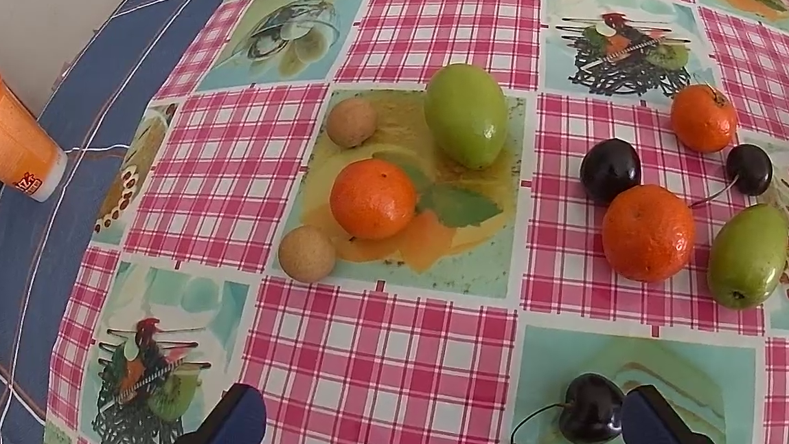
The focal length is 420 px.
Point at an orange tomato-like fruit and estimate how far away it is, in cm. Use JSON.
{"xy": [647, 221], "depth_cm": 14.9}
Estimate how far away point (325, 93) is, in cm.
23.4
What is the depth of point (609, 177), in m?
0.172
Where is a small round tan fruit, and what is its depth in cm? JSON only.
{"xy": [307, 252], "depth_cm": 17.5}
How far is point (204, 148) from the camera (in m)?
0.238
